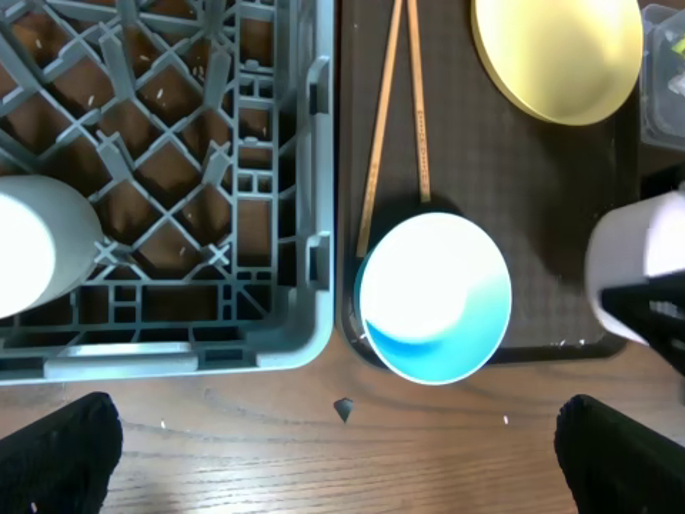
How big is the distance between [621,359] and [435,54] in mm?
331

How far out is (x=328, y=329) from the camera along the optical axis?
244 millimetres

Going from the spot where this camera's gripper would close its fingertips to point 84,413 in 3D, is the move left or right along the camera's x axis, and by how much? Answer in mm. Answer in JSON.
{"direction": "left", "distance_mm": 46}

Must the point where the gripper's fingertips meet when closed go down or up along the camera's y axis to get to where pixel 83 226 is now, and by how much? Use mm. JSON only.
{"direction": "up", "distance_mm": 50}

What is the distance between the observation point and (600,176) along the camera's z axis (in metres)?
0.44

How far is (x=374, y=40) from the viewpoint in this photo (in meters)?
0.36

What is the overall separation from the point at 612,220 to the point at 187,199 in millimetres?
310

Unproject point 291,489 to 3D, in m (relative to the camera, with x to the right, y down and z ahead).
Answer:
(-0.037, 0.169, 0.336)

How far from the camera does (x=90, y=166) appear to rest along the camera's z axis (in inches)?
11.36

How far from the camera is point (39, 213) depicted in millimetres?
197

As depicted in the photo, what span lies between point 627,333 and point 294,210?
0.25 metres

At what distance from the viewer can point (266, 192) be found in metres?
0.32

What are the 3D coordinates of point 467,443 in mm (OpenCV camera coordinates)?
(104, 155, 387)

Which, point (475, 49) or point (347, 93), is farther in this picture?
point (475, 49)

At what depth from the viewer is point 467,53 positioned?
1.288ft

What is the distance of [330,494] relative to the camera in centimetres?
34.6

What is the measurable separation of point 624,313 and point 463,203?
14.2cm

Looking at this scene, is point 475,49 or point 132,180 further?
point 475,49

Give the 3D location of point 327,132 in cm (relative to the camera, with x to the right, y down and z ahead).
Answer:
(-0.8, -6.6, 24.6)

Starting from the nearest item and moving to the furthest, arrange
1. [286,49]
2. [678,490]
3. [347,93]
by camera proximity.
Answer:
[678,490]
[286,49]
[347,93]

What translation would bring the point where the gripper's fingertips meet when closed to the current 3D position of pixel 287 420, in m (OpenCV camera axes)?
(-0.037, 0.085, 0.241)

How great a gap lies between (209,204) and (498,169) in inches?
9.63

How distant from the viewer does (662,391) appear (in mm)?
463

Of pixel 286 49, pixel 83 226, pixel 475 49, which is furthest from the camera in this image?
pixel 475 49

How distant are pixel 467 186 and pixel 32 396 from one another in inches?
13.73

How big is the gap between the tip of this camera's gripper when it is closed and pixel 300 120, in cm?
21.4

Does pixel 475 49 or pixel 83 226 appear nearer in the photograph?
pixel 83 226
